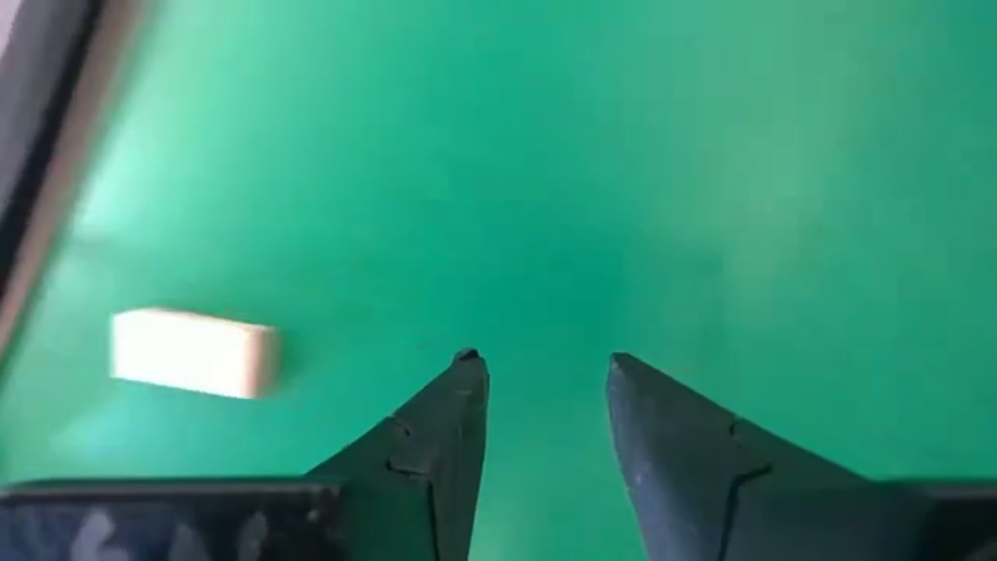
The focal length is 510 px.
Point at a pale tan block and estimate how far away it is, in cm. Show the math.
Location: (197, 351)
Edge pixels: (188, 391), (200, 315)
Span in pixels = sqrt((200 - 188)^2 + (391 - 315)^2) = 77 px
Physical span: about 3.6 cm
Distance = focal length * physical span / span in pixels = 510 * 3.6 / 77 = 23.8 cm
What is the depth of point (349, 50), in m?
0.221
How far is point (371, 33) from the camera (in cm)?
21.9
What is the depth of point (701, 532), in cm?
6.8
